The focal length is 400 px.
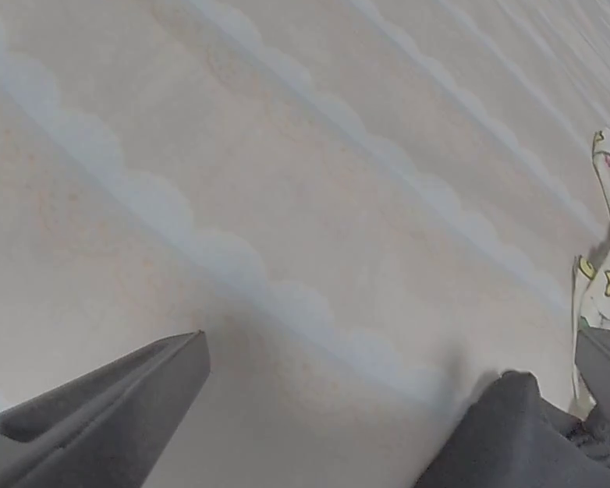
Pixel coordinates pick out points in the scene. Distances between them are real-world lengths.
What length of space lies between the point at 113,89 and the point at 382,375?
0.134 meters

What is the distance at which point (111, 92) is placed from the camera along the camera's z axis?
0.125 meters

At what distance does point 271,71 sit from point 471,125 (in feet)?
0.389

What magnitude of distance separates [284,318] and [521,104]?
0.218 m

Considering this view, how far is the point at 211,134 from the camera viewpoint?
0.454 feet

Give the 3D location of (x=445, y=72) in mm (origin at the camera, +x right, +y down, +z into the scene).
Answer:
(80, -97, 208)

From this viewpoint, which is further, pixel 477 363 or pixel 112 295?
pixel 477 363

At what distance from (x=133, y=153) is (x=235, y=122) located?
38 mm

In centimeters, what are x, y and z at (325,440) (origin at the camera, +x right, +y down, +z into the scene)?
(0.5, 6.3, 12.9)

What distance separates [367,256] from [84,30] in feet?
0.432

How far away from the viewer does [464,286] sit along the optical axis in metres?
0.171

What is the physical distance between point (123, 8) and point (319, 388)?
0.150m

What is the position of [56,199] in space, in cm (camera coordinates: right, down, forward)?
(-7.3, -1.0, 11.2)

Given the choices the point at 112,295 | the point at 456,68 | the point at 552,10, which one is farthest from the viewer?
the point at 552,10

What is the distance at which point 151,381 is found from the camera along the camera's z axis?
0.276ft

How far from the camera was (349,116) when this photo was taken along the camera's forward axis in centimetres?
16.8

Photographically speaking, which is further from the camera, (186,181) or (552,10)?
(552,10)

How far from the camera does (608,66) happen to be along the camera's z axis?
1.228ft

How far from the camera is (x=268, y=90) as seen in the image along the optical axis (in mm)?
153

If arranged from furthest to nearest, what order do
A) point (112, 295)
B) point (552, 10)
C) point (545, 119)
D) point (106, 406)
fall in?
point (552, 10), point (545, 119), point (112, 295), point (106, 406)

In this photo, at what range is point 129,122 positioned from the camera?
0.415 ft

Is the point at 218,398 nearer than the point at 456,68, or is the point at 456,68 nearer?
the point at 218,398

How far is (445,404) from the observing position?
15.1cm
